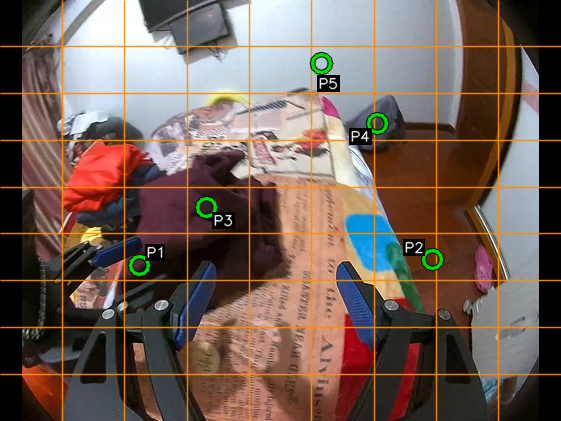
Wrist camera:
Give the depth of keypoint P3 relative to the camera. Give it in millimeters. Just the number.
169
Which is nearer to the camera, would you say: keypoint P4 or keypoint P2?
keypoint P2
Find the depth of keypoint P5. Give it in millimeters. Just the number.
1083
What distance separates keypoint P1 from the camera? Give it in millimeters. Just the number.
150
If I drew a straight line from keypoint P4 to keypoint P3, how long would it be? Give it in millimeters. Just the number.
1366
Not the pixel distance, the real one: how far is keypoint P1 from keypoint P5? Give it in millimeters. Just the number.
1526
